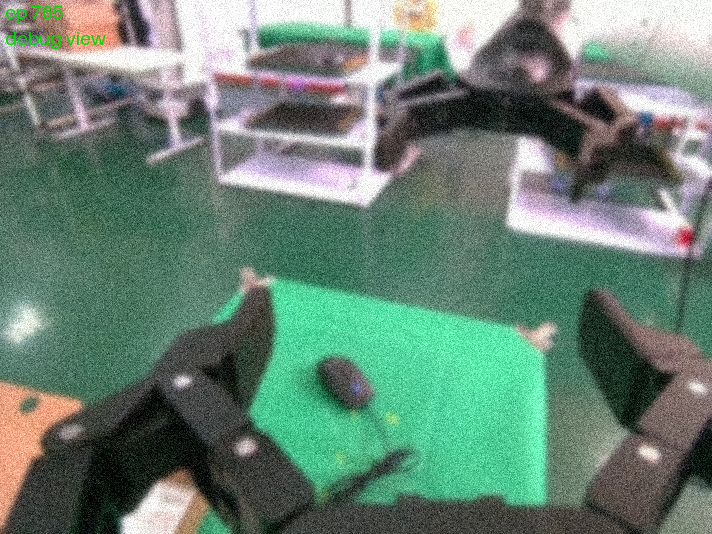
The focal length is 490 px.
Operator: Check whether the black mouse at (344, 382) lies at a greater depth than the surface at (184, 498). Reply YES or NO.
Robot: YES
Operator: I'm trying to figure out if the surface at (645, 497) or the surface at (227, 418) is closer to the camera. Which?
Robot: the surface at (645, 497)
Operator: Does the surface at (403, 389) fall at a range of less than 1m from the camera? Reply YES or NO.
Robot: YES
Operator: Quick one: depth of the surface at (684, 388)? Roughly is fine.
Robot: 0.10m
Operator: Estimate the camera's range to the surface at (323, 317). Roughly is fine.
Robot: 0.90m
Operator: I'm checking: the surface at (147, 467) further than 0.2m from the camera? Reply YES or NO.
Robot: NO
